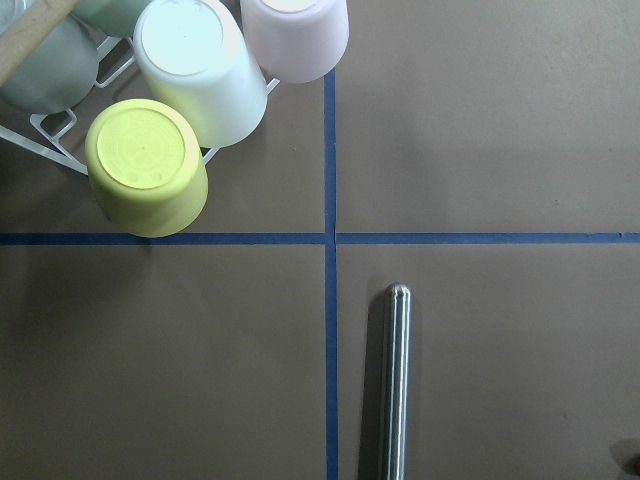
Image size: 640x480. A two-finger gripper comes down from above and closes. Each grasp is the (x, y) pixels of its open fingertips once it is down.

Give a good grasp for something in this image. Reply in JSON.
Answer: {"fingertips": [[118, 231], [170, 96]]}

